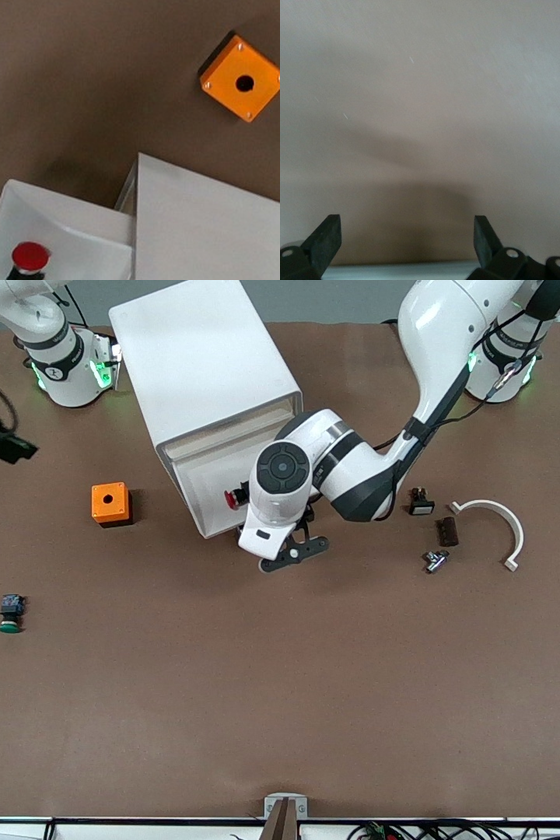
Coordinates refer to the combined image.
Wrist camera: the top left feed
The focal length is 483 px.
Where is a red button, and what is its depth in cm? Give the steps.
Location: (29, 257)
Endpoints: (12, 251), (48, 263)
Apparent size = √((48 − 12)² + (263 − 251)²) = 38 px
True size ≈ 4.1 cm
Depth = focal length × true size / apparent size = 483 × 4.1 / 38 = 52.1 cm
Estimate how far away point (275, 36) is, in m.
0.63
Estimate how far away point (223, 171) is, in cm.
70.9
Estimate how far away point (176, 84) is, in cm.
64.5
